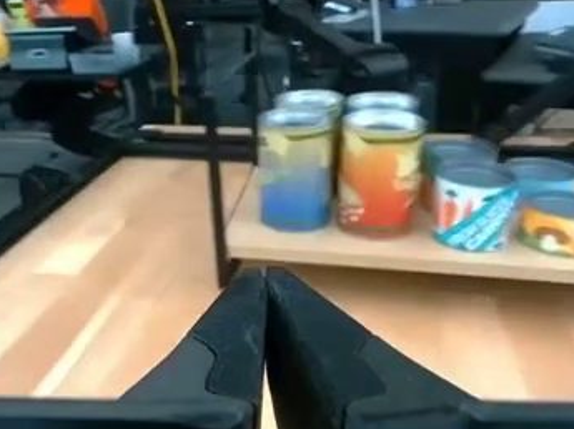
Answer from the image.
(1) Is the blue patterned can at [476, 190] less wide than 10 cm? Return JSON.
Solution: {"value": true}
(2) Locate the salmon can at [380, 132] first; is the blue patterned can at [476, 190] on its left or right side in the image? Return JSON.
Solution: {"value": "right"}
(3) Is the salmon can at [380, 132] more than 2.9 cm wide? Return JSON.
Solution: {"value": true}
